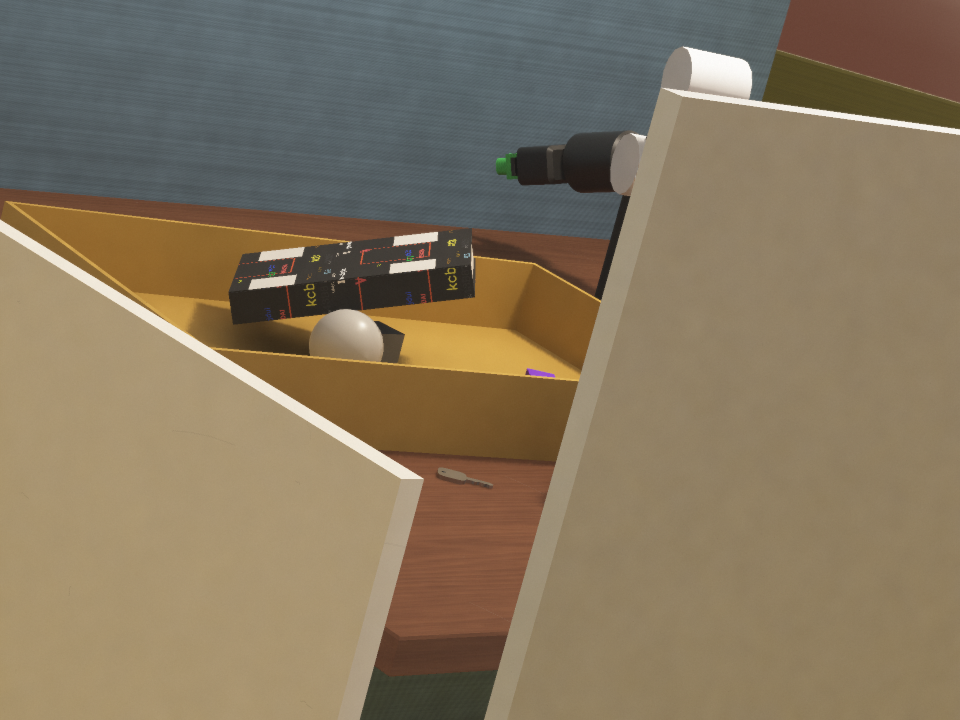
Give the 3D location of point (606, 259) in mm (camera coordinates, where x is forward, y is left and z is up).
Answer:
(2870, -132, 105)

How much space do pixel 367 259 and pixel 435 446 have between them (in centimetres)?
26.0

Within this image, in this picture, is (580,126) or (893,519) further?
(580,126)

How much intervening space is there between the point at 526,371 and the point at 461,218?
0.71m

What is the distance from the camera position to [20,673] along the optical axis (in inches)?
84.33

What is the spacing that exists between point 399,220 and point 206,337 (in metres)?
0.78

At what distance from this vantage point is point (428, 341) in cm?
270.6

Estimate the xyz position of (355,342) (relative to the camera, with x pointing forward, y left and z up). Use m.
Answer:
(2.434, 0.110, 0.015)

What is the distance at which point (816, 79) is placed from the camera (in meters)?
4.55

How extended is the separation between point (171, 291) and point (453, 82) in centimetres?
71.6

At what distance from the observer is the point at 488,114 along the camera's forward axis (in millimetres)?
3279

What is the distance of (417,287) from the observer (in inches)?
97.11

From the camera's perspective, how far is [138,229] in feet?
8.43

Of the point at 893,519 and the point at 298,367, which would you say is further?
the point at 298,367

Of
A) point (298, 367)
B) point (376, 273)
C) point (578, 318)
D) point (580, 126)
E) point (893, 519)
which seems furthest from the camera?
point (580, 126)

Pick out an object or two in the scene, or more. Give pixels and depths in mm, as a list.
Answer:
- ball (347, 337): 2433 mm

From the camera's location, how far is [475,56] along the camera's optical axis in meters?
3.23

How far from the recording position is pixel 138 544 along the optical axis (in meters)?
2.03
